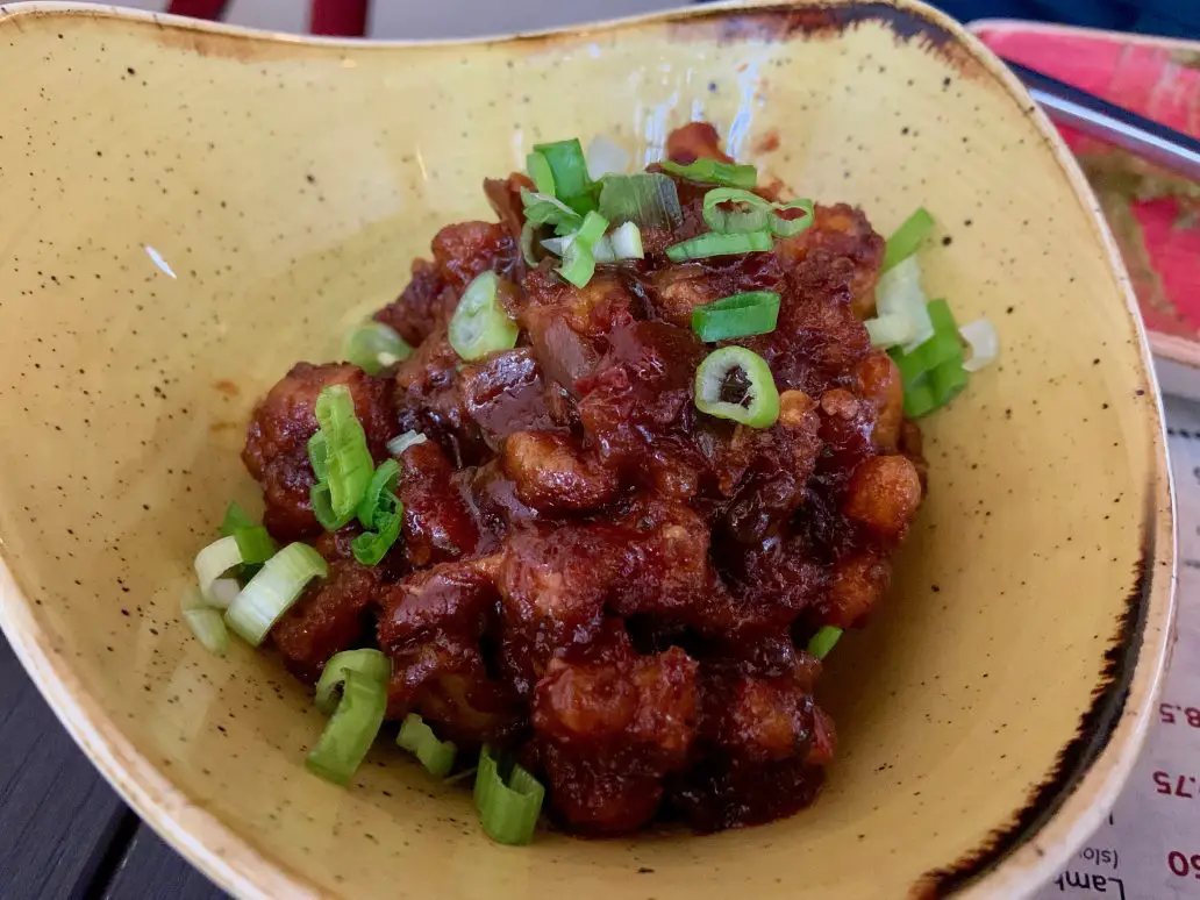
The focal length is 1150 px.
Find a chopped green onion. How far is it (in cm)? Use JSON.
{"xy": [338, 458], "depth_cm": 17.0}
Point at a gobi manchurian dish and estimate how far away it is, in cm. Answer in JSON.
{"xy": [598, 494], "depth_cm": 15.6}
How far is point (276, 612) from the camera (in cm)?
16.4
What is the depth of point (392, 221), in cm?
22.3
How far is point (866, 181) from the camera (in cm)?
21.3
